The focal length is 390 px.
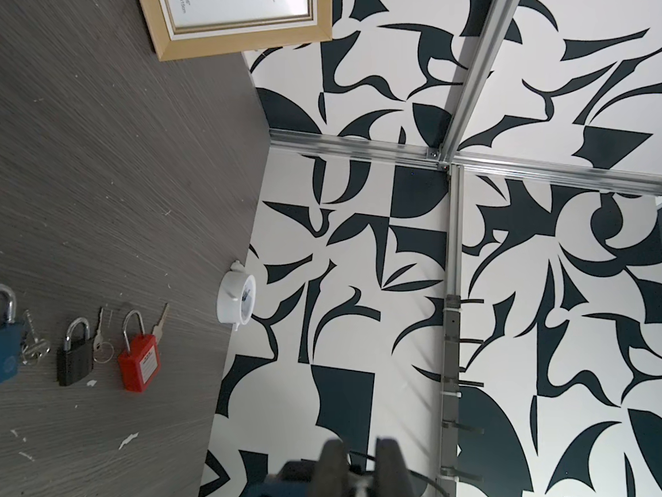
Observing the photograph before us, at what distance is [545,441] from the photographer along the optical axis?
0.736 m

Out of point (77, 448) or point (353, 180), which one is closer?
point (77, 448)

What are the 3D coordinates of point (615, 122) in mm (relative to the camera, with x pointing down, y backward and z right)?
(-234, -724, 566)

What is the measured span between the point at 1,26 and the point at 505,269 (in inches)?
33.60

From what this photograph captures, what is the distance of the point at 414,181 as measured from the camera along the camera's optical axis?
912 mm

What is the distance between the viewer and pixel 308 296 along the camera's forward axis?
85.0 cm

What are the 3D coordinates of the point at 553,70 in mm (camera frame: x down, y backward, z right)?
(-289, -641, 389)

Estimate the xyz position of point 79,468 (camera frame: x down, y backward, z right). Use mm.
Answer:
(193, -383, -234)

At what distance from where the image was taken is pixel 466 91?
685 millimetres

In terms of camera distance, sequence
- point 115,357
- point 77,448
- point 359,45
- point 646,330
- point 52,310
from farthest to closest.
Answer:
point 646,330 → point 359,45 → point 115,357 → point 77,448 → point 52,310

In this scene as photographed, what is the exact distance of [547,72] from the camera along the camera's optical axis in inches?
25.44

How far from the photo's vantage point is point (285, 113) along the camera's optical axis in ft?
2.868

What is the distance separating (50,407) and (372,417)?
1.873ft

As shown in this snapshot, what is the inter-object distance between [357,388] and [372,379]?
0.035 metres

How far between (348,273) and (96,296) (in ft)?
1.798

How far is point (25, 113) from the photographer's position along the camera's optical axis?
0.930 feet

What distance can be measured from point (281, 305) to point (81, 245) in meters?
0.522

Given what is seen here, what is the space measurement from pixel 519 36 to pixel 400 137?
333 mm

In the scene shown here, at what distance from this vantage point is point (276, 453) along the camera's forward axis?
0.767m

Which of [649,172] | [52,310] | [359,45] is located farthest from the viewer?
[649,172]

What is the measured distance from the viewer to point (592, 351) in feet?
2.546

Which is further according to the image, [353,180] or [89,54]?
[353,180]

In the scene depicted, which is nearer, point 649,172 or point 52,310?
point 52,310
